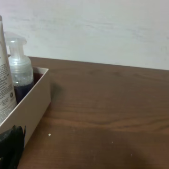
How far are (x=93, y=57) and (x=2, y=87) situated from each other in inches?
17.50

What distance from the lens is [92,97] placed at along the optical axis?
421mm

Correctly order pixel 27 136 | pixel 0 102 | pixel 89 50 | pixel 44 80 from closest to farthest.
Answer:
pixel 0 102 → pixel 27 136 → pixel 44 80 → pixel 89 50

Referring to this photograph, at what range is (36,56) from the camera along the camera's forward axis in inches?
24.99

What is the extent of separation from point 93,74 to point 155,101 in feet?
0.734

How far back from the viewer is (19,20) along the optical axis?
568mm

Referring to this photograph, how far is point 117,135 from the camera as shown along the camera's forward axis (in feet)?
1.021

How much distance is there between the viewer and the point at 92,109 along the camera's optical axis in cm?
37.6

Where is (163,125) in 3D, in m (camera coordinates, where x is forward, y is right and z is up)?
(0.339, 0.184, -0.095)

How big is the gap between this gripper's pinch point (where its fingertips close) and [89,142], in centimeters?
21.5

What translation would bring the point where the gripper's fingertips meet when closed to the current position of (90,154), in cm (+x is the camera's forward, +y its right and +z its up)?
(17.9, 0.3, -9.1)

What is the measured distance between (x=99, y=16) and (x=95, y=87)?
258 mm

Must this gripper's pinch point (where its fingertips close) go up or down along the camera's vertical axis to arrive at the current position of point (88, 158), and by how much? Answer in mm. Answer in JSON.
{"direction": "down", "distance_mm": 94}

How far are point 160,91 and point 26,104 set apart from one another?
0.397 m

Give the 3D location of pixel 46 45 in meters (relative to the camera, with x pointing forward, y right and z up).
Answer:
(0.609, -0.147, 0.151)

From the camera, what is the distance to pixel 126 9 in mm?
515

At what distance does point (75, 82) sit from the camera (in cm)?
48.0

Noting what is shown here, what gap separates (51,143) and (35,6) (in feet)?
1.532

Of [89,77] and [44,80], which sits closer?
[44,80]

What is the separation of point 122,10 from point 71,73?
280 mm

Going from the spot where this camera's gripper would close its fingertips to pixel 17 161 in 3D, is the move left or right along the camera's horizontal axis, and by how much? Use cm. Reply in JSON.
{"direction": "left", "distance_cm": 4.8}

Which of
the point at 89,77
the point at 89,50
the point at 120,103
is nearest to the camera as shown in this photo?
the point at 120,103

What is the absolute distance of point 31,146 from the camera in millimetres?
284

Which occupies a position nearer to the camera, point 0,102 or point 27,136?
point 0,102

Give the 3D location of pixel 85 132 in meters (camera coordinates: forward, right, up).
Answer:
(0.315, 0.003, -0.099)

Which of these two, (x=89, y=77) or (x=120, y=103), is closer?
(x=120, y=103)

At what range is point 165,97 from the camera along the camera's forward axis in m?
0.438
